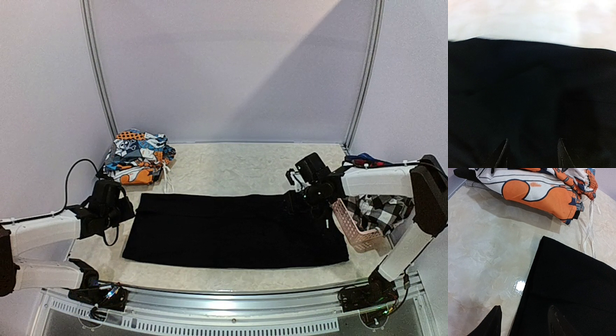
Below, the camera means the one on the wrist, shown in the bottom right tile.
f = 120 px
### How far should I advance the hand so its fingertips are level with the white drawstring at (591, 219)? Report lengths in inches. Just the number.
6.2

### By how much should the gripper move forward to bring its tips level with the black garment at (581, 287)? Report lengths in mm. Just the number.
79

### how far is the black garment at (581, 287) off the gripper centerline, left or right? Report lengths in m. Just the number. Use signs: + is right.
0.098

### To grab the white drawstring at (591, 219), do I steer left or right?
right

